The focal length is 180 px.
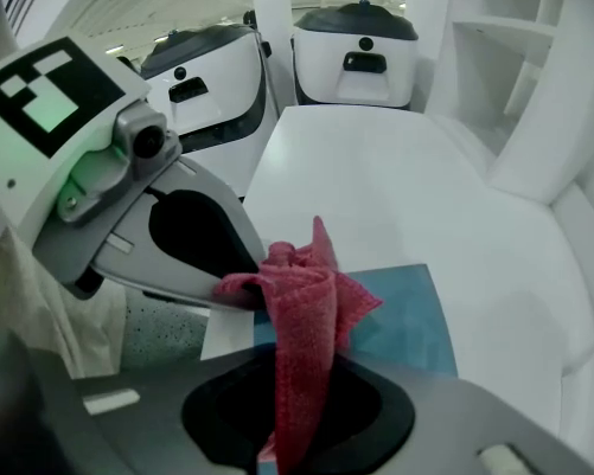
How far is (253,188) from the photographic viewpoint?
222mm

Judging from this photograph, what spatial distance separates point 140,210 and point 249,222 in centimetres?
7.0

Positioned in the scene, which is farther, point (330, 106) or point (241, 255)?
point (330, 106)

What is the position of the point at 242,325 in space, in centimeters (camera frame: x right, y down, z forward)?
(-4.4, 6.8, 12.8)

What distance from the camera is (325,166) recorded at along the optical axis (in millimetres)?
234

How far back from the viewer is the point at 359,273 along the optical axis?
138 mm

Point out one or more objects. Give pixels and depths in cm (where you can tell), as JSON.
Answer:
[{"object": "blue notebook", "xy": [408, 319], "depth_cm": 11.2}, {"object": "red cloth", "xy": [301, 314], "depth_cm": 7.4}, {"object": "white table", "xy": [361, 172], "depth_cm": 22.1}, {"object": "white padded bench", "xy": [586, 255]}]

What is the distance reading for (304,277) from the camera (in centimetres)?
9.7

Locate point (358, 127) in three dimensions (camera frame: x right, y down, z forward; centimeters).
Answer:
(11.3, -20.9, 30.4)

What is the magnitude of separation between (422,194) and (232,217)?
0.212 m

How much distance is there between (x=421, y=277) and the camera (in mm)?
129

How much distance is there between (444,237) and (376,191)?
0.091 m

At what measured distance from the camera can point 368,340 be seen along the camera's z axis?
0.352 ft

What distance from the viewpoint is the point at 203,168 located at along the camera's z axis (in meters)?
0.116

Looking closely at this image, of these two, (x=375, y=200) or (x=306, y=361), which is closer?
(x=306, y=361)

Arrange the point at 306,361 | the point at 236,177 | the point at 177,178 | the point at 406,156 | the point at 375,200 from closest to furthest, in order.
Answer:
the point at 306,361, the point at 177,178, the point at 375,200, the point at 406,156, the point at 236,177

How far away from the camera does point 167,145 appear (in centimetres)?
8.7

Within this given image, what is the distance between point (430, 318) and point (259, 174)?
249 mm
